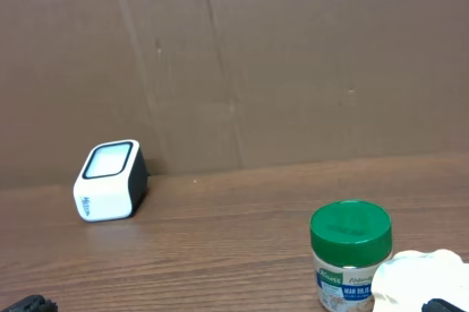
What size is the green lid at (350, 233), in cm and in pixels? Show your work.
True span ~ 6.1 cm
Opposite edges: (310, 233), (390, 233)
Apparent span = 390 - 310 = 80 px
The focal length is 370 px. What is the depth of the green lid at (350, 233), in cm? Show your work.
Distance = focal length * true span / apparent span = 370 * 6.1 / 80 = 28.2 cm
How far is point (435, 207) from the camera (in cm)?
44.7
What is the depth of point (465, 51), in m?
0.51
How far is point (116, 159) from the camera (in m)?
0.59
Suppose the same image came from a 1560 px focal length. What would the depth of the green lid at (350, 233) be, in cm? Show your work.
Distance = focal length * true span / apparent span = 1560 * 6.1 / 80 = 119.0 cm
